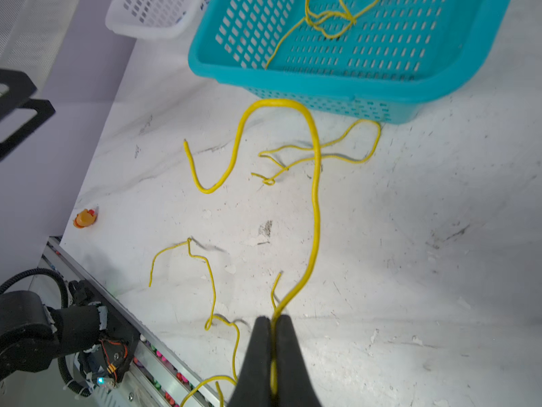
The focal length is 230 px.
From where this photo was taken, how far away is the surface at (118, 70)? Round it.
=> Around 58 centimeters
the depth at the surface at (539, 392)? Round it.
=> Around 16 centimeters
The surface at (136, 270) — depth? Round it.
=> Around 38 centimeters
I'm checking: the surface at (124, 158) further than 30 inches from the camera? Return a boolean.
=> False
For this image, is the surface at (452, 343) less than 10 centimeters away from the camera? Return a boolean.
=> False
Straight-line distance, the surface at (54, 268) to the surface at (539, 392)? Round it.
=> Around 75 centimeters
